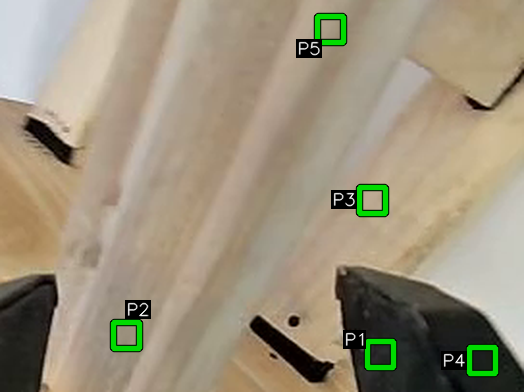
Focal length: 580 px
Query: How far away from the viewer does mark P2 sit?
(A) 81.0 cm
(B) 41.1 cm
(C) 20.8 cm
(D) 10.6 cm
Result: D
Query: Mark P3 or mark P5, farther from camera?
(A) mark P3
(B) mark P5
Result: A
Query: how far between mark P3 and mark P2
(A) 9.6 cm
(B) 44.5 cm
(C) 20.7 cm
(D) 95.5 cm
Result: A
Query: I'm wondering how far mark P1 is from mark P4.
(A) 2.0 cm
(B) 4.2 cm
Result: A
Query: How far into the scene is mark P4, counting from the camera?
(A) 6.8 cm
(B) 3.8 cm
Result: A
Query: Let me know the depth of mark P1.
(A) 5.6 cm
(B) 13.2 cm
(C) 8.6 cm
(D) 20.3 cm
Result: C
